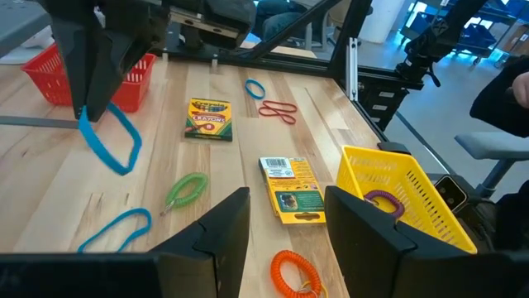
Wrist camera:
The approach-axis offset between the TCP and the purple coil is 23.6 centimeters.
The TCP must translate sideways to align with the purple coil, by 14.0 centimeters to the right.
